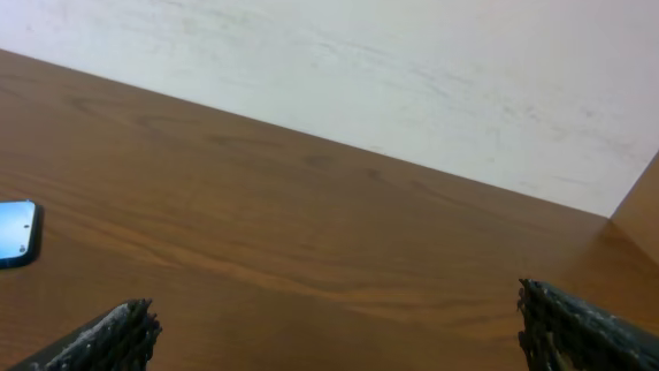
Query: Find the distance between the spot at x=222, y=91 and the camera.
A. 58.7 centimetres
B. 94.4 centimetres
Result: A.
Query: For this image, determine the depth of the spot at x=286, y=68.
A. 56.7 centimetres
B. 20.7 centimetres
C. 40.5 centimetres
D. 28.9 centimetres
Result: A.
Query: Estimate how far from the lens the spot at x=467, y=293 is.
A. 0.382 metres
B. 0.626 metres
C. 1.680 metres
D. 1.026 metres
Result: A.
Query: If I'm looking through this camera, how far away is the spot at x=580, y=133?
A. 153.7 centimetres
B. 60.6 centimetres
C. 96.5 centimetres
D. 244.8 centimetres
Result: B.
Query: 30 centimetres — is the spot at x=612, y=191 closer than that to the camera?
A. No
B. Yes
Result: A.
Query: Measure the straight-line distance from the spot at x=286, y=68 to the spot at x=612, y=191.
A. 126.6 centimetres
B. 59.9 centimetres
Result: B.
